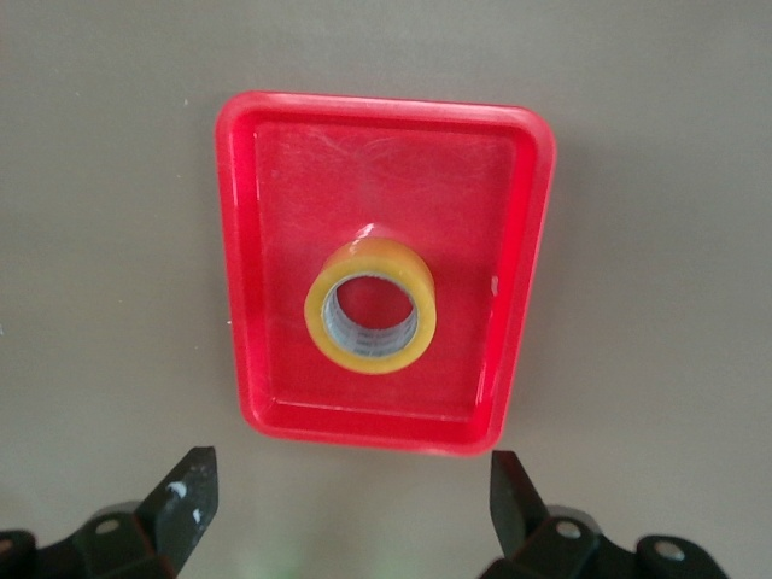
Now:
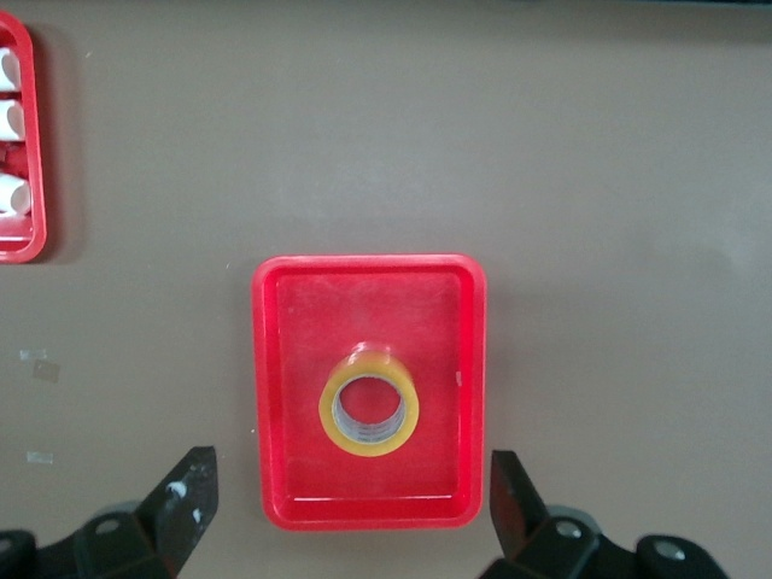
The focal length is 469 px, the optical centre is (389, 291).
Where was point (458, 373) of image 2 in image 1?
[496, 279]
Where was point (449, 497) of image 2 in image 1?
[464, 421]
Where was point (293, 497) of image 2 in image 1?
[277, 400]
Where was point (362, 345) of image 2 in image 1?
[369, 230]
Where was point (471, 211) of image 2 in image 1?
[550, 39]
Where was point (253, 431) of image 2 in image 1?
[230, 323]
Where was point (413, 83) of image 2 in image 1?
out of view
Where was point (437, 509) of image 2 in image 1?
[446, 434]
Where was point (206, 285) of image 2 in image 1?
[159, 128]
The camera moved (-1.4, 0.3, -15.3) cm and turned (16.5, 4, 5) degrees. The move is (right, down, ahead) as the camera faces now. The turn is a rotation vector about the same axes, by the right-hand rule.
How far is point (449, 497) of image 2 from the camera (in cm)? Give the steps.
Match in image 1: (464, 421)
Lens distortion: small
With the camera's turn undone = (464, 421) rotated by (-16.5, -4, -5) degrees = (457, 575)
Shift in y = 575 - 497 = 78 px
Pixels from centre = 575 - 291 = 284 px
Depth = (focal length × move down - pixels from centre × move ahead) / shift = (469 × 0.3 - 284 × (-15.3)) / 78 = (140.7 - (-4345.2)) / 78 = 4485.9 / 78 = 57.5 cm
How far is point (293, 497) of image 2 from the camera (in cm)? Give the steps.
Match in image 1: (277, 400)
Lens distortion: small
With the camera's turn undone = (277, 400) rotated by (-16.5, -4, -5) degrees = (243, 574)
Shift in y = 574 - 497 = 77 px
Pixels from centre = 574 - 291 = 283 px
Depth = (focal length × move down - pixels from centre × move ahead) / shift = (469 × 0.3 - 283 × (-15.3)) / 77 = (140.7 - (-4329.9)) / 77 = 4470.6 / 77 = 58.1 cm
